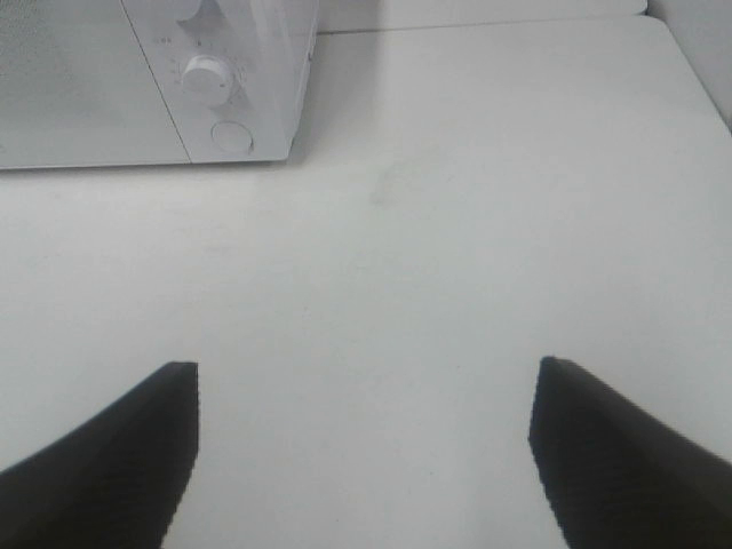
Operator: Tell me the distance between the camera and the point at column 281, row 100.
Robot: 49.2 cm.
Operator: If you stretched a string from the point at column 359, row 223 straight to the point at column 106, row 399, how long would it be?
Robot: 23.2 cm.
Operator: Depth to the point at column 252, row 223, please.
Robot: 49.9 cm.
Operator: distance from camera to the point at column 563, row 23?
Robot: 66.1 cm.
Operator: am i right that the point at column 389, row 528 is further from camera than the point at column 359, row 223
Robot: No.
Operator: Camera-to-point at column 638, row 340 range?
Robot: 39.1 cm.
